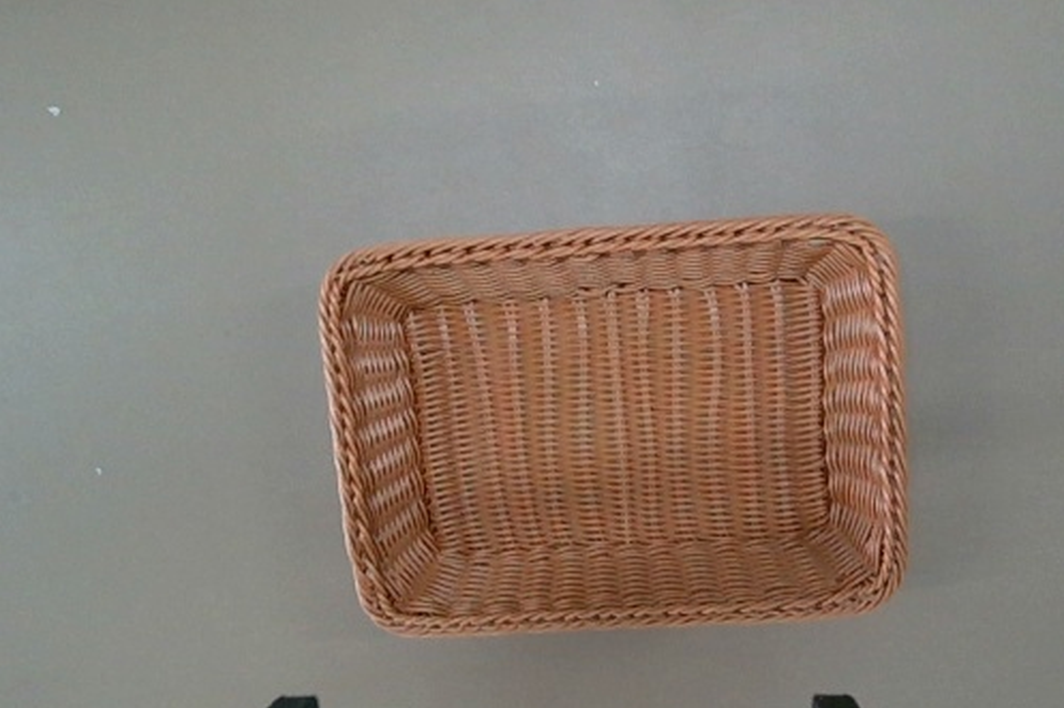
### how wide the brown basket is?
23.7 centimeters

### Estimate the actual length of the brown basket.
33.8 centimeters

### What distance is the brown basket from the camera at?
55.5 centimeters

